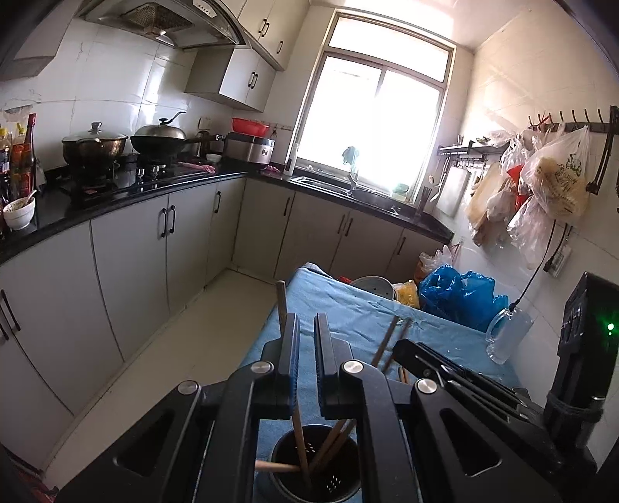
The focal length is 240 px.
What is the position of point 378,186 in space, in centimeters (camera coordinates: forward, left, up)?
(193.7, -62.1, 62.8)

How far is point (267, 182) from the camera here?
1.49 metres

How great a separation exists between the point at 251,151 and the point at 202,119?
586 millimetres

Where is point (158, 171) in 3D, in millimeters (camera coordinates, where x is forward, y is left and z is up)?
(845, 656, 386)

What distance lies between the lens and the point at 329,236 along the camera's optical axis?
5.067 ft

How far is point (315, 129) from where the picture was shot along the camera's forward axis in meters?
1.88

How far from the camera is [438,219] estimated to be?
1643 mm

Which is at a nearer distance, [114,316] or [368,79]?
[114,316]

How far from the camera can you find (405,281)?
1.54 m

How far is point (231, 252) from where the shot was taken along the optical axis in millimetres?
1731

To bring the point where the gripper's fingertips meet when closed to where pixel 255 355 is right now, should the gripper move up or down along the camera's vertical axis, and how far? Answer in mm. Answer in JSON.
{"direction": "down", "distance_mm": 114}

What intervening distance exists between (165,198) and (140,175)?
0.16 m

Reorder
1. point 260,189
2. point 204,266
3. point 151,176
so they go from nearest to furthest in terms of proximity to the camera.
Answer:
1. point 151,176
2. point 204,266
3. point 260,189

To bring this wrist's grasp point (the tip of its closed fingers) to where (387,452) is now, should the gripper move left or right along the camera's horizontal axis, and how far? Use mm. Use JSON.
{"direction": "right", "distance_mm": 20}

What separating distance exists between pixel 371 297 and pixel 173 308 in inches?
42.00

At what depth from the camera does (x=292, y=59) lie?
60.62 inches

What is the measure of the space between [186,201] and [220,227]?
0.45 meters

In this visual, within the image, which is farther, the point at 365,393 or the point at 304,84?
the point at 304,84

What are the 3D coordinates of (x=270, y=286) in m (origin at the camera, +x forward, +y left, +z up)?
(1.765, 0.275, -0.203)

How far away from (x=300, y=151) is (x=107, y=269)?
1.81m

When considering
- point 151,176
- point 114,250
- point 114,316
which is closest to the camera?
point 114,250

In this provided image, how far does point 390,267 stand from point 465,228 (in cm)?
57.2

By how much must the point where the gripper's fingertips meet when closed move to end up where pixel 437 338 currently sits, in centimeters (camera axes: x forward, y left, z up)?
(37.8, -32.6, -16.5)

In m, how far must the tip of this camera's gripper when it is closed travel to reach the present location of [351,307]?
0.43

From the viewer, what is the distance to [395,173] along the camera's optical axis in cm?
186.4

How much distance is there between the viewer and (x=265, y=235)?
1.64 metres
